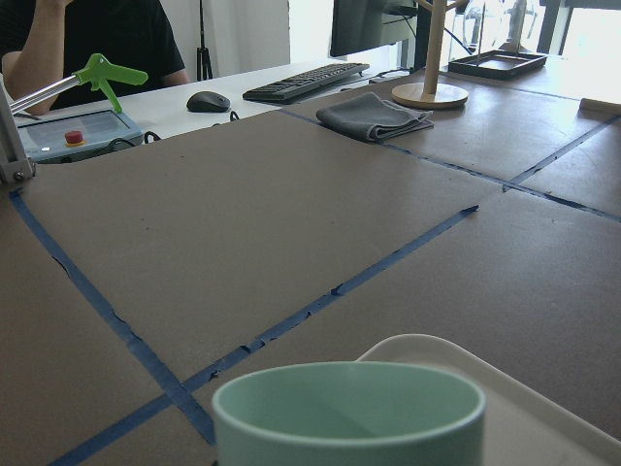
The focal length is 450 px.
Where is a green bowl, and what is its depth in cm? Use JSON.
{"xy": [361, 413], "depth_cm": 16.6}
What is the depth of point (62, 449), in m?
0.23
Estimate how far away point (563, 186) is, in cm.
47.5
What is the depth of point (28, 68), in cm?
99.9
